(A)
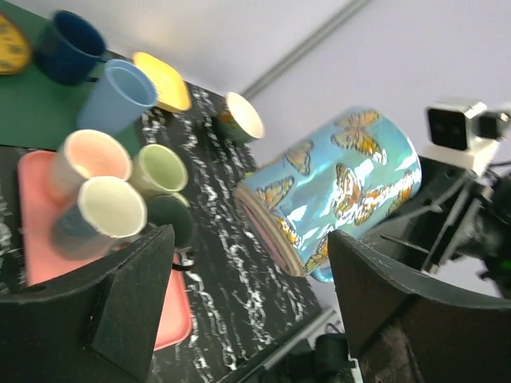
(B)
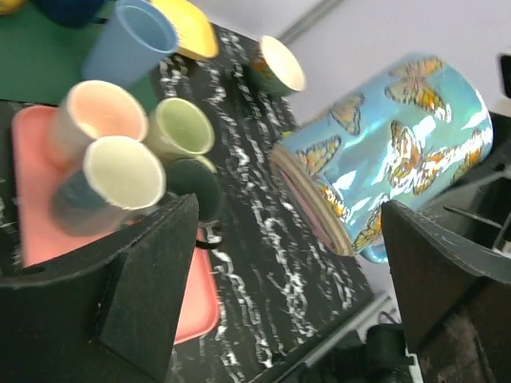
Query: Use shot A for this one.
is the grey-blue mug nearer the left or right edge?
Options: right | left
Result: left
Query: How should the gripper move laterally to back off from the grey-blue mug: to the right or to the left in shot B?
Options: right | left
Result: right
